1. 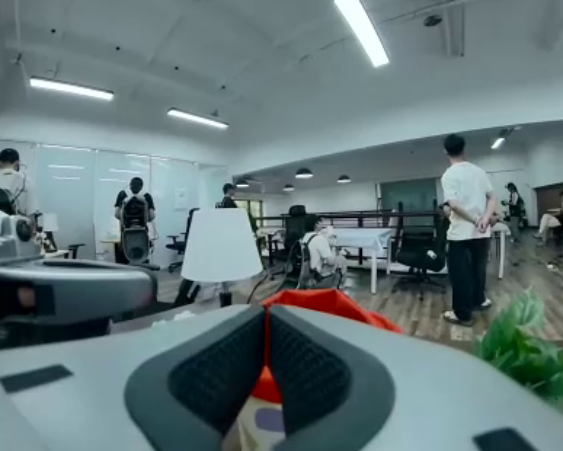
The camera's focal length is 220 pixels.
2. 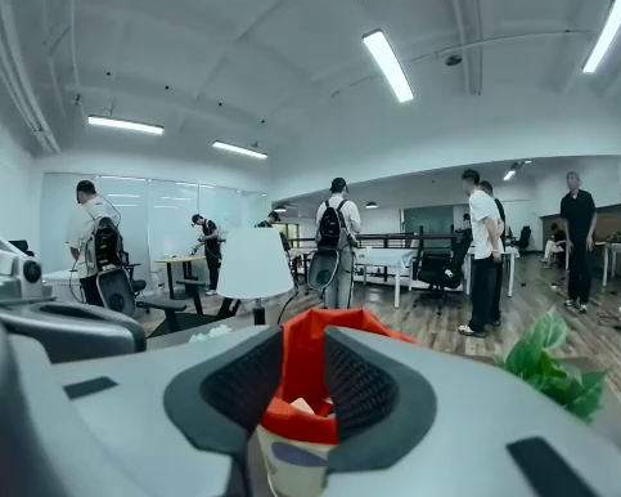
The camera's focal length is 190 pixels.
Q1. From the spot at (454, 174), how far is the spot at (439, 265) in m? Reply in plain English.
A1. Between the spot at (454, 174) and the spot at (439, 265), the distance is 2.58 metres.

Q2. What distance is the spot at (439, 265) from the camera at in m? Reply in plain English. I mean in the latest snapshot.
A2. The spot at (439, 265) appears at a camera distance of 2.67 metres.

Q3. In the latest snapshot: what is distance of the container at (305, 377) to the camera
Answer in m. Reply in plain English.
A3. The estimated depth of the container at (305, 377) from the camera is 0.25 metres.

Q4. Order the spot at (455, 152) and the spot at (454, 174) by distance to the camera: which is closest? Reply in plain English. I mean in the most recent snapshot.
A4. Weighing the spot at (455, 152) against the spot at (454, 174) for camera distance, the nearer is the spot at (455, 152).

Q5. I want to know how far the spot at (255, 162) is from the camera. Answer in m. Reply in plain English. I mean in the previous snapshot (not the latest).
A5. The spot at (255, 162) sits 5.15 metres from the camera.

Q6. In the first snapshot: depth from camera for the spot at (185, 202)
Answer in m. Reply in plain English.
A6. The range from the camera to the spot at (185, 202) is 4.61 metres.

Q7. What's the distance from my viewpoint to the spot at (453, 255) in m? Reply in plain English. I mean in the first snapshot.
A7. The spot at (453, 255) appears at a camera distance of 1.69 metres.

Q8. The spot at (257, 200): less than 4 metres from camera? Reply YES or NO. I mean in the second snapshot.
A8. NO

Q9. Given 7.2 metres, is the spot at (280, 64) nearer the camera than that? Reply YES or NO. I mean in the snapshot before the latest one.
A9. YES

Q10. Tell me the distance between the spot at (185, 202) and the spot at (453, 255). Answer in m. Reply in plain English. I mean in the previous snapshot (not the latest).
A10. Going straight from the spot at (185, 202) to the spot at (453, 255) covers 4.75 metres.

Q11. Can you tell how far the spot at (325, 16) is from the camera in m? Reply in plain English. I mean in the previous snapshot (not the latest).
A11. The estimated depth of the spot at (325, 16) from the camera is 2.16 metres.

